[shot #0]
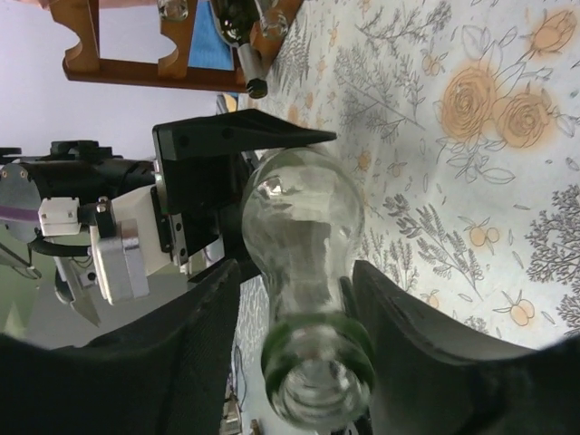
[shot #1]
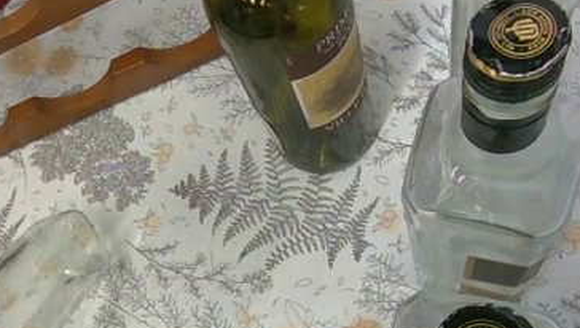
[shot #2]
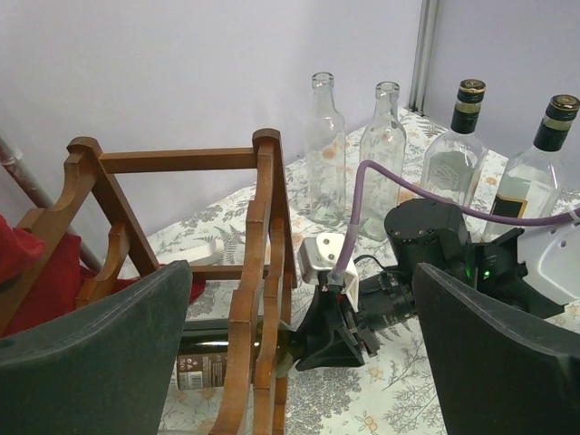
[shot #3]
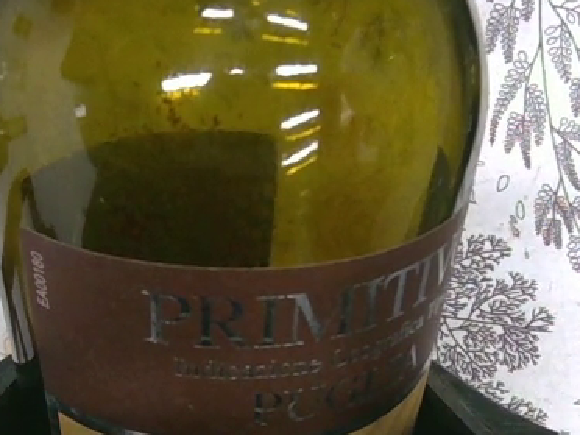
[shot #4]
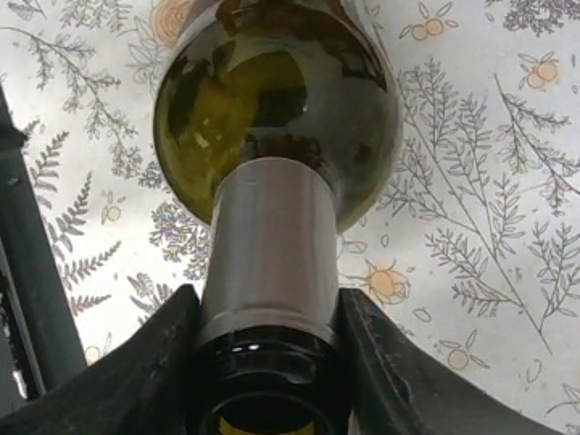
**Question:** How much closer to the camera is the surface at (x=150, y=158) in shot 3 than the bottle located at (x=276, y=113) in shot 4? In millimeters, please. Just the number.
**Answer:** 102

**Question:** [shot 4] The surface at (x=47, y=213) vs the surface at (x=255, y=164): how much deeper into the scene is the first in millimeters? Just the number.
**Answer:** 208

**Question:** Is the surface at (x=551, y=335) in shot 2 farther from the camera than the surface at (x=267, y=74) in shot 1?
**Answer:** no

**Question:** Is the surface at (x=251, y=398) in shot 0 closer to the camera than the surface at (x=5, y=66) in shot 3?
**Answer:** no

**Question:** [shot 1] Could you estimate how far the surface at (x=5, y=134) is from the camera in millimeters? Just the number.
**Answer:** 552

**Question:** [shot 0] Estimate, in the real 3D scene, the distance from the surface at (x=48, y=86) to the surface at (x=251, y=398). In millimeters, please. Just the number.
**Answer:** 774

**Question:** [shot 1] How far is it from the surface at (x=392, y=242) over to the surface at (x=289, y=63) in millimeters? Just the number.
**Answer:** 176

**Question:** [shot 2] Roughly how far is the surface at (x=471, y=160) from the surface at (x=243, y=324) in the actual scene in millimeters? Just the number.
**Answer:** 357

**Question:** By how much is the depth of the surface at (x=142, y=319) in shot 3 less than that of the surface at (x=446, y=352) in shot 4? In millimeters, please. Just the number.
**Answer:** 249

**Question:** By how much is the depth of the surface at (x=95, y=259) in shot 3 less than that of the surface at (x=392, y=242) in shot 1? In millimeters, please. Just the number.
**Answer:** 413

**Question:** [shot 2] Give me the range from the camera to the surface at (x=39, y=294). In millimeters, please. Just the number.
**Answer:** 374

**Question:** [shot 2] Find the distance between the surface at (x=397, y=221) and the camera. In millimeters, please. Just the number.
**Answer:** 364

